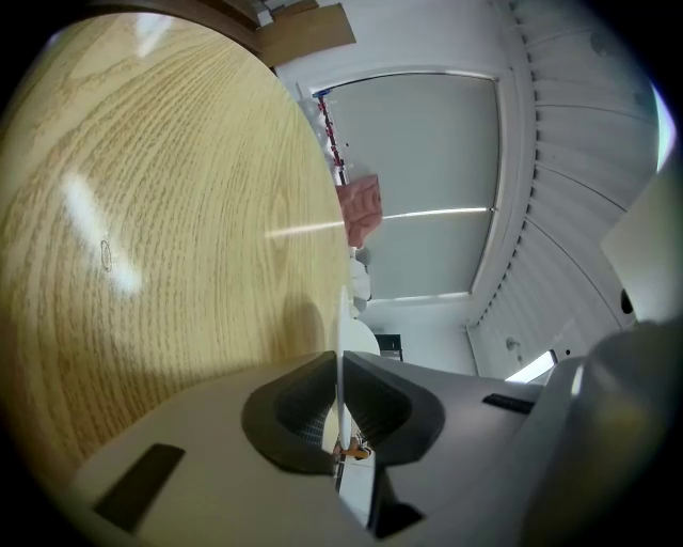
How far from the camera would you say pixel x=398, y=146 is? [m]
I'd say 1.47 m.
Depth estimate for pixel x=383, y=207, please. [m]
1.98 m or so.
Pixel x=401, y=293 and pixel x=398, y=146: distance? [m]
roughly 2.38 m
